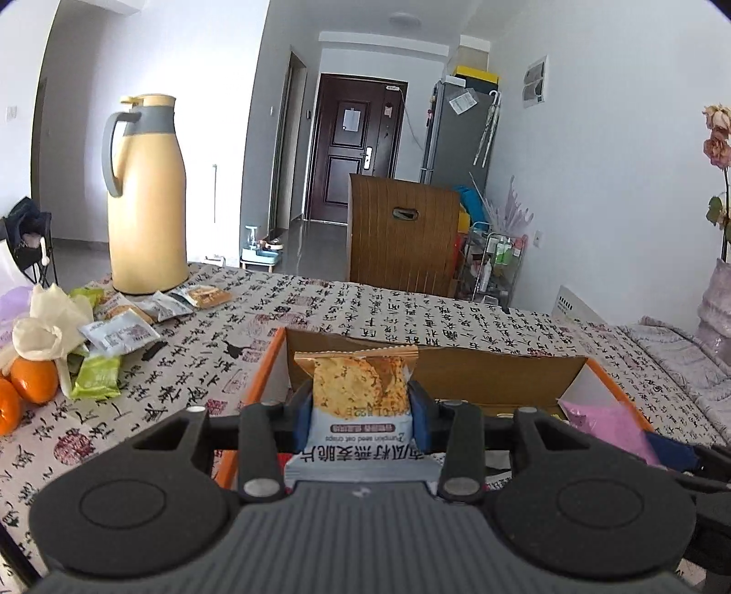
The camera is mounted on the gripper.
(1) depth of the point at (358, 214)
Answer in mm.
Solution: about 1049 mm
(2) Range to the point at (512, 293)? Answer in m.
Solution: about 2.016 m
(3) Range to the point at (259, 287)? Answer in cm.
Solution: about 54.7 cm
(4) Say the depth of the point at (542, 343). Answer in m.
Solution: about 0.495 m
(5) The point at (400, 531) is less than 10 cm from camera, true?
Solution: yes
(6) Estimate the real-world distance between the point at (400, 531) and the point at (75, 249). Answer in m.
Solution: about 3.984 m
